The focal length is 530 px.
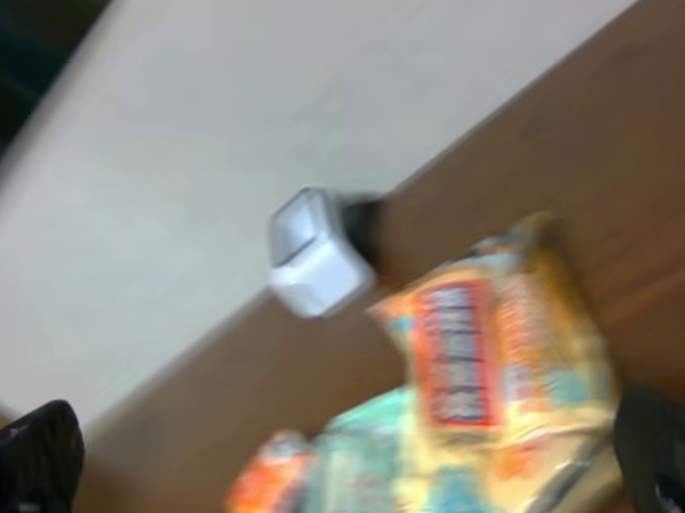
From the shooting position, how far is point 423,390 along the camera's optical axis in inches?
10.69

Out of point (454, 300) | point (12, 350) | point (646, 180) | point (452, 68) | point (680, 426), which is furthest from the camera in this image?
point (12, 350)

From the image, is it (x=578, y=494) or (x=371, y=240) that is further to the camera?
(x=371, y=240)

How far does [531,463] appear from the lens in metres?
0.23

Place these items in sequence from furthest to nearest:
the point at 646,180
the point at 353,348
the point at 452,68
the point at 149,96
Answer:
the point at 149,96
the point at 452,68
the point at 353,348
the point at 646,180

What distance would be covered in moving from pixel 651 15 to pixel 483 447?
15.54 inches

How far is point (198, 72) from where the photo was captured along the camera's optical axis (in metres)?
0.58

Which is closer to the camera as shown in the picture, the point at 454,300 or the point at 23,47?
the point at 454,300

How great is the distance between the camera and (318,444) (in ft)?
1.16

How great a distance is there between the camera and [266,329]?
2.106 feet

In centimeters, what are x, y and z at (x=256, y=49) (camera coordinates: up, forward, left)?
(22.0, 55.2, 9.1)

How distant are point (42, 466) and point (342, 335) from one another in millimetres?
417

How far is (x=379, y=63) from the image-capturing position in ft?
1.78

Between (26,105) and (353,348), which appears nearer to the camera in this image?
(353,348)

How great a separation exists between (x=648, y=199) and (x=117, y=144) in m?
0.58

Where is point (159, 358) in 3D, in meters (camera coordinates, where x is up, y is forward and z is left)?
(-0.172, 0.885, 0.309)

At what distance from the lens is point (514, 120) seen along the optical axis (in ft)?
1.65

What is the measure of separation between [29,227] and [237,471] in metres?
0.51

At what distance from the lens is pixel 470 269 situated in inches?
11.77

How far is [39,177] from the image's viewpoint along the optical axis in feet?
2.27

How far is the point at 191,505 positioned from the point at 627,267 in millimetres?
437

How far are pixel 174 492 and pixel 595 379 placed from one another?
465 mm

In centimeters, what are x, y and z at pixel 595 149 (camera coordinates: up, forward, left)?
(7.8, 38.1, -18.4)
